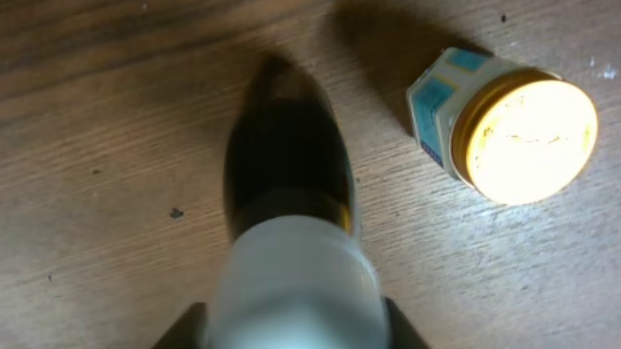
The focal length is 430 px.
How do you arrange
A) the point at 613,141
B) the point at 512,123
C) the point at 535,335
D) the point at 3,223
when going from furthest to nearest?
the point at 535,335, the point at 613,141, the point at 3,223, the point at 512,123

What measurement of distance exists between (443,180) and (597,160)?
0.068 metres

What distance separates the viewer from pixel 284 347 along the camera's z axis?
2.74 inches

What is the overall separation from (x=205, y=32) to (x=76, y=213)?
9.3 centimetres

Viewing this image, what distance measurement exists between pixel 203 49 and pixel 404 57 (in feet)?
0.246

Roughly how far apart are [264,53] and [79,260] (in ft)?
0.399

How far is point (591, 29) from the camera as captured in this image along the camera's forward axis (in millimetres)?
171

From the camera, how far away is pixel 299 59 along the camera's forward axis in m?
0.160

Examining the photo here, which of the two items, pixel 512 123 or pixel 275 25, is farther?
pixel 275 25

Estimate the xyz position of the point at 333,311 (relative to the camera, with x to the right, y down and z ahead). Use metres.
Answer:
(0.004, 0.022, 0.072)

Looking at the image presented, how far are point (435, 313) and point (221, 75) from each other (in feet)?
0.512

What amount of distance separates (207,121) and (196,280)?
76 mm

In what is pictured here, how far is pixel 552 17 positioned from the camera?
167 mm

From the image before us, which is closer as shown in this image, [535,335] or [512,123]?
[512,123]

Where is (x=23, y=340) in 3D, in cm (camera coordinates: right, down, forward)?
(-13.9, 8.1, 19.7)

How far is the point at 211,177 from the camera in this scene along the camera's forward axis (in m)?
0.175

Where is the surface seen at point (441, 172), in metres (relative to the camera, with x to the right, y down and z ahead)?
(0.055, -0.001, 0.189)

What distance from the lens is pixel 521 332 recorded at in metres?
0.236

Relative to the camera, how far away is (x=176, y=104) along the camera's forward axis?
0.160 metres

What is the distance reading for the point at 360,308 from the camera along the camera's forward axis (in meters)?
0.075

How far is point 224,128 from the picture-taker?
16.7 cm

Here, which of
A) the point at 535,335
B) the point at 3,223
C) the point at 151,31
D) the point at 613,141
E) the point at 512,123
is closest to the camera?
the point at 512,123

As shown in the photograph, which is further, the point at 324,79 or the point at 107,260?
the point at 107,260
